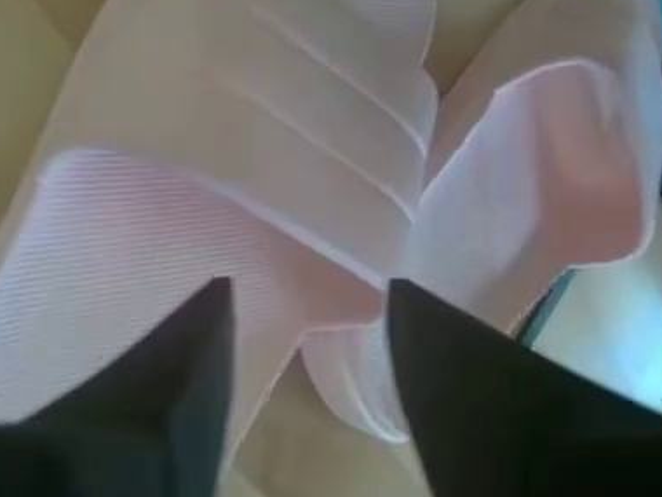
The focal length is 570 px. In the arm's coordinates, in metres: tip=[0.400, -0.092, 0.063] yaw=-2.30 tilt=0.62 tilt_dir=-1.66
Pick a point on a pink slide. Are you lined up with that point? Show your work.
Pink slide: at (546, 152)
Where the gripper would land, going straight down: (187, 273)
Offset right in the picture ≈ 0.167 m
Offset up in the picture ≈ 0.044 m
Picture right, in the arm's axes = (cos(yaw), sin(yaw)) = (cos(-2.30), sin(-2.30)) = (-0.666, -0.746)
Picture up, in the arm's axes = (-sin(yaw), cos(yaw)) = (0.746, -0.666)
Move = offset right * picture right + offset up * picture up = 0.167 * (-0.666, -0.746) + 0.044 * (0.746, -0.666) = (-0.078, -0.154) m
New position = tip + move = (0.400, -0.092) + (-0.078, -0.154) = (0.322, -0.246) m
Distance to move = sqrt((-0.078)^2 + (-0.154)^2) = 0.173 m
Lined up (within 0.02 m)? 0.173 >= 0.02, so no
